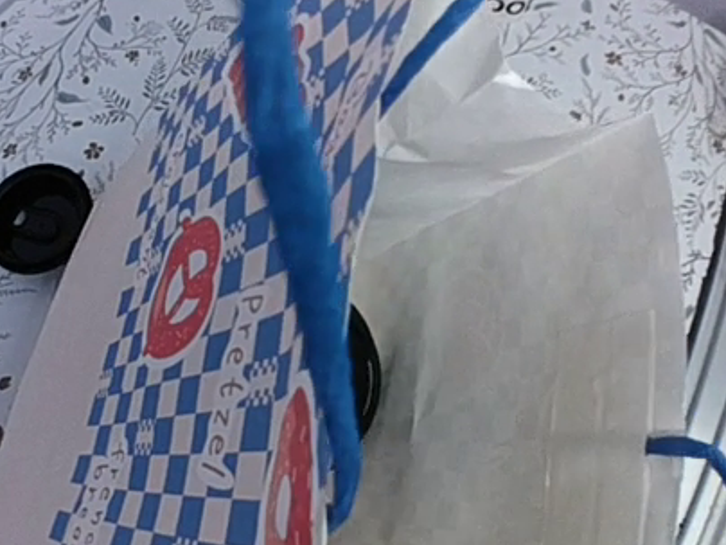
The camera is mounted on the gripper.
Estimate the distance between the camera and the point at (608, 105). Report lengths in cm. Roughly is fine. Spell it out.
fifty-one centimetres
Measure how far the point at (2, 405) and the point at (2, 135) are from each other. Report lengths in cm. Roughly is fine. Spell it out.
twenty-four centimetres
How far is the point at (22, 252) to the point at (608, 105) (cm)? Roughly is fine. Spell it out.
fifty centimetres
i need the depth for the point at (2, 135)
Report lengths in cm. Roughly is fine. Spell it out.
forty-six centimetres
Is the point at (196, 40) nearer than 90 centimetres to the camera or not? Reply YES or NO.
YES
